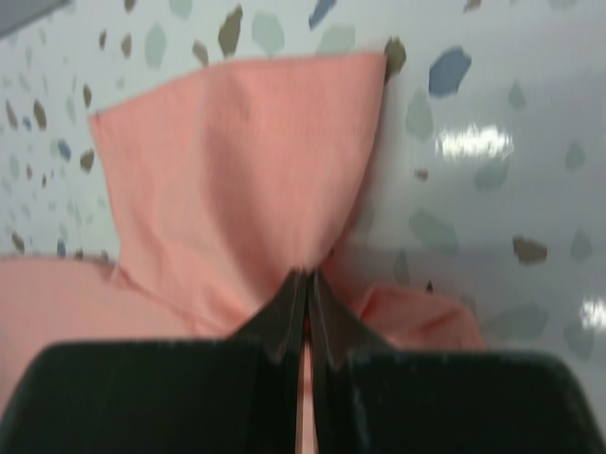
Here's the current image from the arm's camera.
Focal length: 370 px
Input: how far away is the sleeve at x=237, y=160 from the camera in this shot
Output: Approx. 6 inches
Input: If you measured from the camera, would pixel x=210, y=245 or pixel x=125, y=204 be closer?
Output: Pixel x=210, y=245
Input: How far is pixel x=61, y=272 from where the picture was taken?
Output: Approx. 11 inches
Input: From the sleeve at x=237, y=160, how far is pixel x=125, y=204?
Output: Approx. 4 inches
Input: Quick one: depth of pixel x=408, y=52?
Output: Approx. 5 inches
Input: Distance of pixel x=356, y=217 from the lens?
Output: Approx. 6 inches
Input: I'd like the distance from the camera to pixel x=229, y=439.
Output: Approx. 1 inch
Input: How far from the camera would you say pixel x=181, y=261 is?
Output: Approx. 8 inches
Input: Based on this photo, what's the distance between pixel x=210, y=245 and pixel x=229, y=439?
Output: Approx. 6 inches
